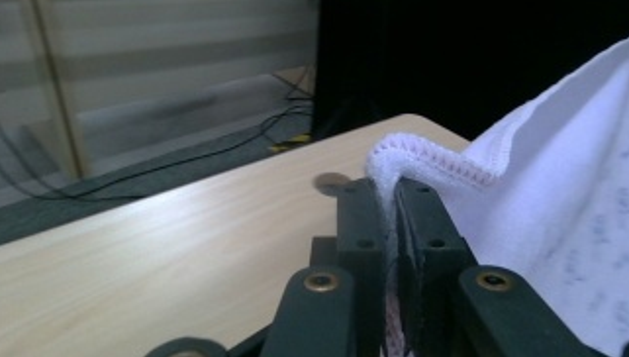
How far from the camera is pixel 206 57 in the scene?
1559 mm

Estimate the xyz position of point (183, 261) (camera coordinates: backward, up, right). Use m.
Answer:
(-0.379, -0.073, -0.114)

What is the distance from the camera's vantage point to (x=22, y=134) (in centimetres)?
136.8

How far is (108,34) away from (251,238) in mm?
1144

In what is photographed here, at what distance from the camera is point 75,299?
338mm

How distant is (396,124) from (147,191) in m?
1.057

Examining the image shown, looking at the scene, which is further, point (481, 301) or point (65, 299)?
point (65, 299)

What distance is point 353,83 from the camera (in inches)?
58.28

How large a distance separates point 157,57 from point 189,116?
46.1cm

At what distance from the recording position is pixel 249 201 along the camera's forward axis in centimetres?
45.7

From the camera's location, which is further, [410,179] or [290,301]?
[410,179]

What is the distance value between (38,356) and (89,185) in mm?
1259

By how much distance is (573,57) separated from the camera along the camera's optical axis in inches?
40.28

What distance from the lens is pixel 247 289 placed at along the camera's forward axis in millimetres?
361

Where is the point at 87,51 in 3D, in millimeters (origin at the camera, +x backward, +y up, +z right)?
(-1277, 365, -654)

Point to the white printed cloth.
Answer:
(596,236)

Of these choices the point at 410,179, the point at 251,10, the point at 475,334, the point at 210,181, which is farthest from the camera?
the point at 251,10

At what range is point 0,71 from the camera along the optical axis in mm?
1162
